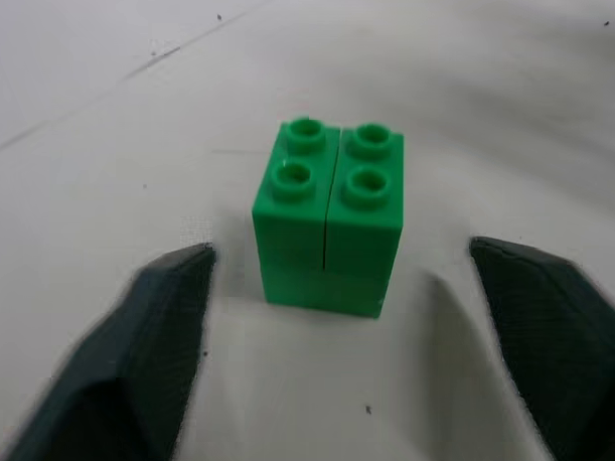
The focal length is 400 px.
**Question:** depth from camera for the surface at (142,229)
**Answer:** 11.9 centimetres

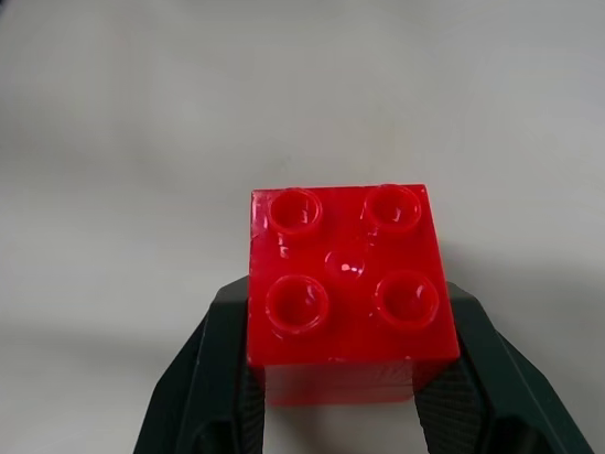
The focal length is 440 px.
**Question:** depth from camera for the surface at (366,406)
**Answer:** 8.8 centimetres

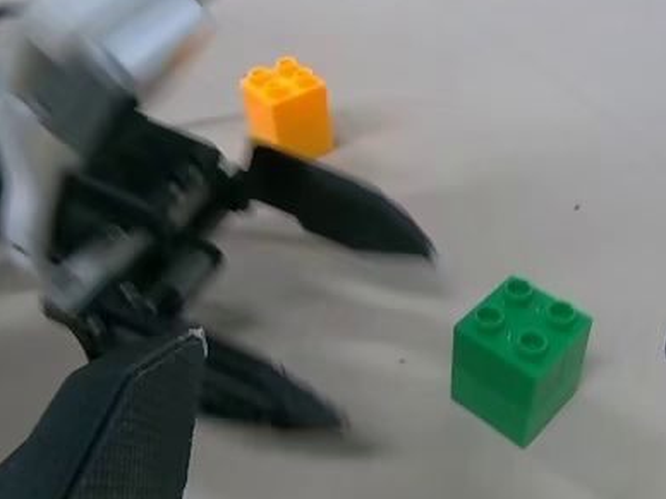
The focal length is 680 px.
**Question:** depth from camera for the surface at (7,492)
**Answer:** 6.2 centimetres

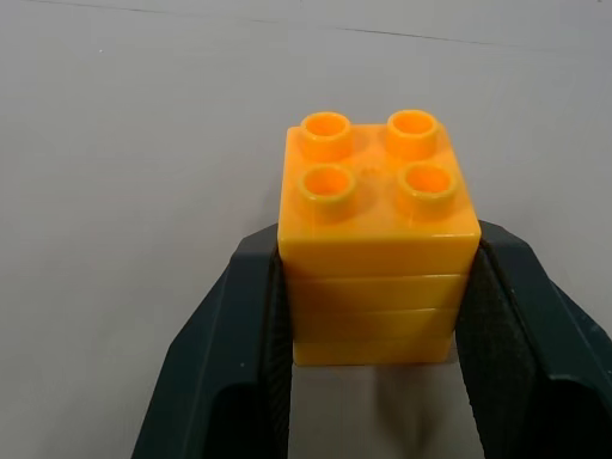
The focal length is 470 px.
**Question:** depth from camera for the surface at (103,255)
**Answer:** 11.5 centimetres

